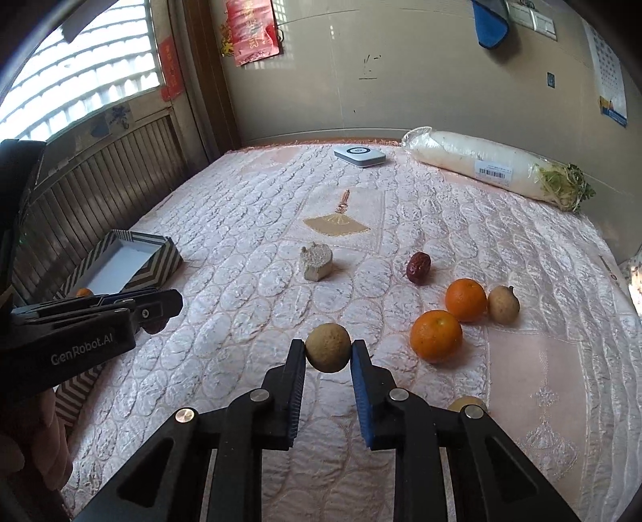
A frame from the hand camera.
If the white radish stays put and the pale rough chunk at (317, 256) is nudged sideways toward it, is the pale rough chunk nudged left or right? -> Right
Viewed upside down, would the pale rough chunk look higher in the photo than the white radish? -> Yes
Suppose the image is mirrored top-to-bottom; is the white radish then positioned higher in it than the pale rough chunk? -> No
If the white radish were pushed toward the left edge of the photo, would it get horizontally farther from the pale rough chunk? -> No
